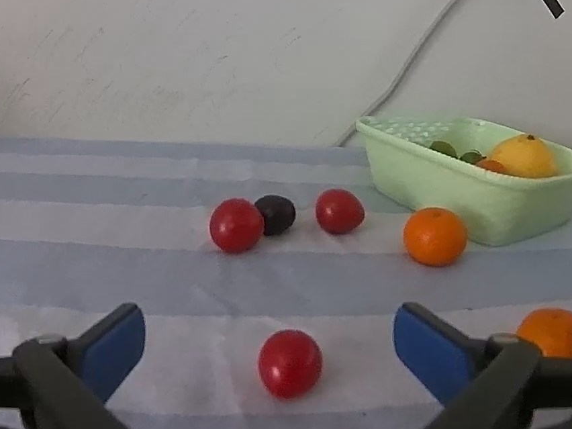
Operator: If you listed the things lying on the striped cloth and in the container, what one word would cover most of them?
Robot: Fruit
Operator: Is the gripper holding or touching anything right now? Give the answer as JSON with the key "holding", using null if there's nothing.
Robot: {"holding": null}
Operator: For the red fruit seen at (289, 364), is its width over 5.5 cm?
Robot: no
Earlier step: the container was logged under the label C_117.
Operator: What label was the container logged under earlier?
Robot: The container was logged under the label C_117.
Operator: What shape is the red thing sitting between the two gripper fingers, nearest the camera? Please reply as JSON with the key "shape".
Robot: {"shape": "round"}
